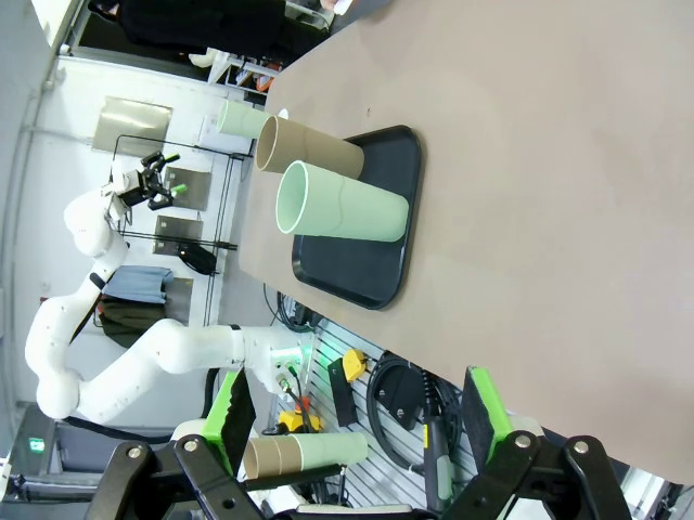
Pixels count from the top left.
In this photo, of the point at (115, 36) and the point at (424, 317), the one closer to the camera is the point at (424, 317).
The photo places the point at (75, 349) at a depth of 3.5 meters.
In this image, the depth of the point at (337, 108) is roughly 0.7 meters.
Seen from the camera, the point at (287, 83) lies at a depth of 1.0 meters.
